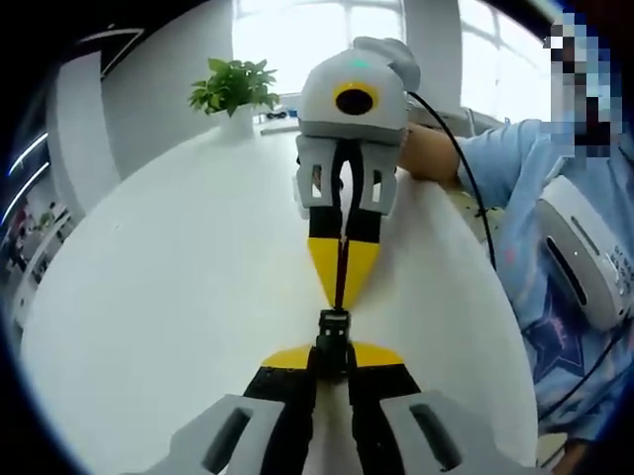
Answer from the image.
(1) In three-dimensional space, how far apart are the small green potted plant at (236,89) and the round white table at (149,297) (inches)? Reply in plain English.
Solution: Straight-line distance, the small green potted plant at (236,89) to the round white table at (149,297): 29.3 in.
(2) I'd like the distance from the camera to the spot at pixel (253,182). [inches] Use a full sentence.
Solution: Along the camera's viewing axis, the spot at pixel (253,182) is 13.0 in out.
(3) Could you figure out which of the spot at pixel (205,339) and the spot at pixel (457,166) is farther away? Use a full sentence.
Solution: Of the spot at pixel (205,339) and the spot at pixel (457,166), the more distant from the viewpoint is the spot at pixel (457,166).
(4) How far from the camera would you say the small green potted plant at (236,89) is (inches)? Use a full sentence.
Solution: The small green potted plant at (236,89) has a depth from the camera of 21.2 in.
